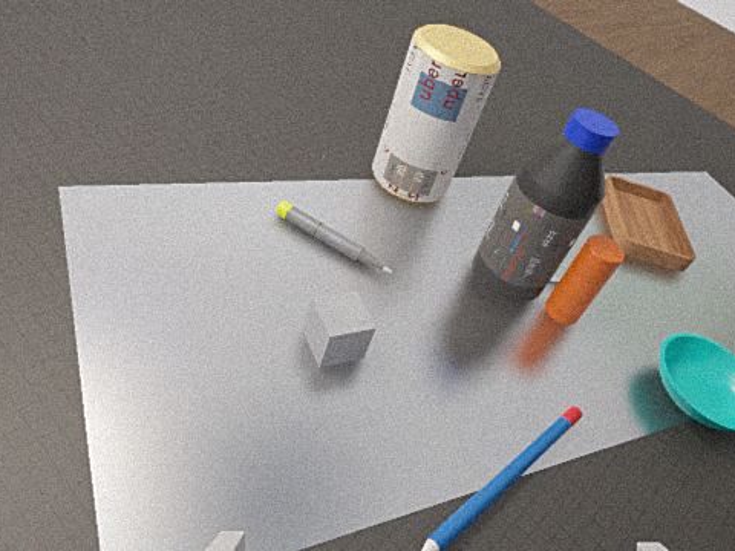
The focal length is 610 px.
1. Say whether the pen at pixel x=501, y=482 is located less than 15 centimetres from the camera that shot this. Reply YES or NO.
NO
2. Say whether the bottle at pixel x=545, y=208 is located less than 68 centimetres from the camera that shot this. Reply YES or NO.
YES
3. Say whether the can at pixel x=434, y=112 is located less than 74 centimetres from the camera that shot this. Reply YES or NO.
YES
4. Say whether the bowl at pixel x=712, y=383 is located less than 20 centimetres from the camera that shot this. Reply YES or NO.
NO
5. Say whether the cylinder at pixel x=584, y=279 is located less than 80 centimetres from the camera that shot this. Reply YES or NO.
YES
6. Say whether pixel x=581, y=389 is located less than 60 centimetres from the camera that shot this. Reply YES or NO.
YES
